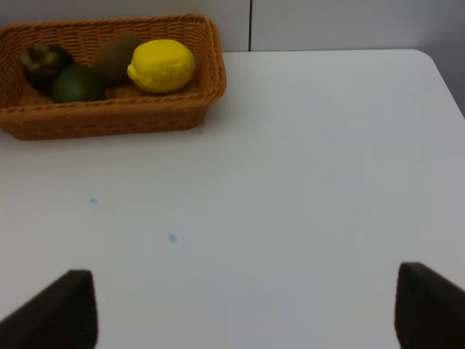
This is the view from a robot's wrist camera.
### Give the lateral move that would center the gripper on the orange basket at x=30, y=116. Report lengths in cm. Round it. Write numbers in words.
Twenty-two centimetres to the left.

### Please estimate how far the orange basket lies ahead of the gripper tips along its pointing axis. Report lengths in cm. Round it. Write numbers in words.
Thirty-six centimetres.

